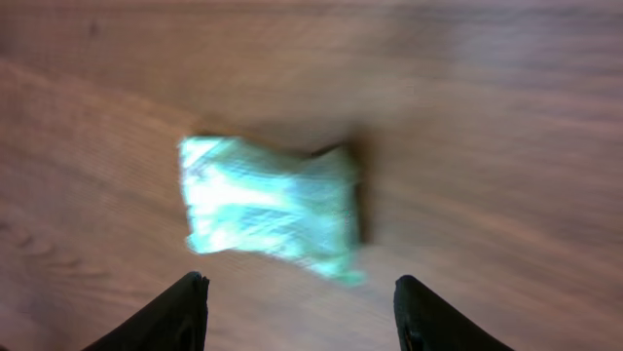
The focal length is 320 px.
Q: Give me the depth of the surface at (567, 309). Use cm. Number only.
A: 16.2
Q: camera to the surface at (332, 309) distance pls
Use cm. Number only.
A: 21.0
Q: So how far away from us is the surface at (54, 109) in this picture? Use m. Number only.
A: 0.242
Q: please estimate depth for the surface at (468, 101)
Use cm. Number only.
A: 15.0
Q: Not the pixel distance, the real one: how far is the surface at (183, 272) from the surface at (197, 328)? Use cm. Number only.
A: 17.8
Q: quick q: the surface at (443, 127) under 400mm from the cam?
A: yes
